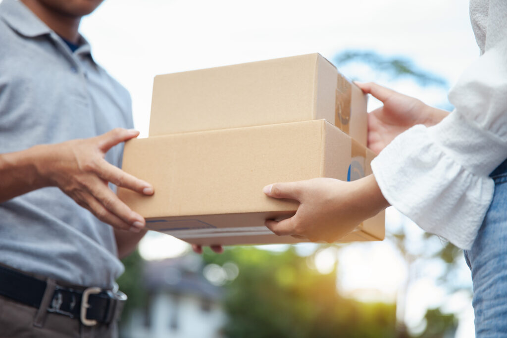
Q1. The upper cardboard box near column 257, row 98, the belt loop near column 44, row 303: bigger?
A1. upper cardboard box

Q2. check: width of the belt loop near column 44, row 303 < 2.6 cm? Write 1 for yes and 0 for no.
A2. 1

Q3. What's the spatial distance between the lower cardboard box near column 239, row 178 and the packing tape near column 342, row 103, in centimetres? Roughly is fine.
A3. 19

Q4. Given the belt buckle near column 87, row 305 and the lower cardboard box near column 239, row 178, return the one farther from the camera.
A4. belt buckle

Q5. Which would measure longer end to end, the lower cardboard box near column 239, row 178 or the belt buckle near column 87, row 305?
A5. lower cardboard box

